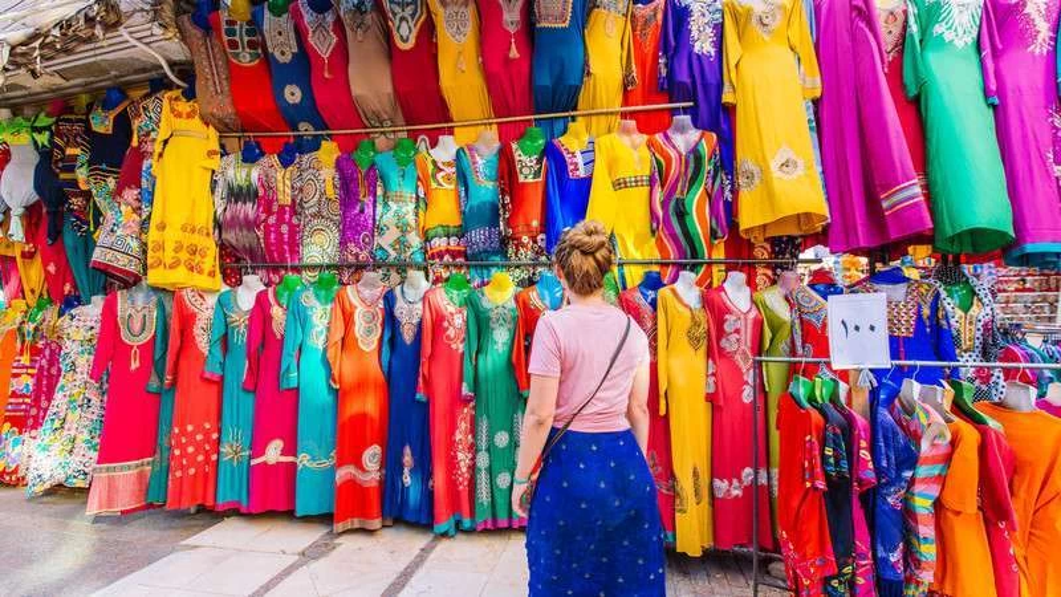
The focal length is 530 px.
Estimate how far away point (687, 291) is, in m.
2.703
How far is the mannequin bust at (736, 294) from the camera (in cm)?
269.1
